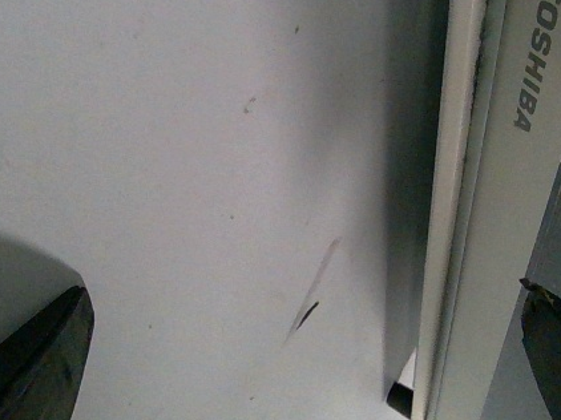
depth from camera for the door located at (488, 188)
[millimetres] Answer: From where the picture was taken, the door located at (488, 188) is about 163 mm away.
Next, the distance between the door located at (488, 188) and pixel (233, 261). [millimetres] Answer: The vector from the door located at (488, 188) to pixel (233, 261) has a length of 81 mm.
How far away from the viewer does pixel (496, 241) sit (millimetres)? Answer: In camera coordinates, pixel (496, 241) has a depth of 174 mm.
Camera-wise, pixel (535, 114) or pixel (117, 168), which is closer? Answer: Comparing pixel (535, 114) with pixel (117, 168), the nearer to the camera is pixel (117, 168).
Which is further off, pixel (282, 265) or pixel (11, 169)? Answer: As for pixel (282, 265) and pixel (11, 169), the farther away is pixel (282, 265).
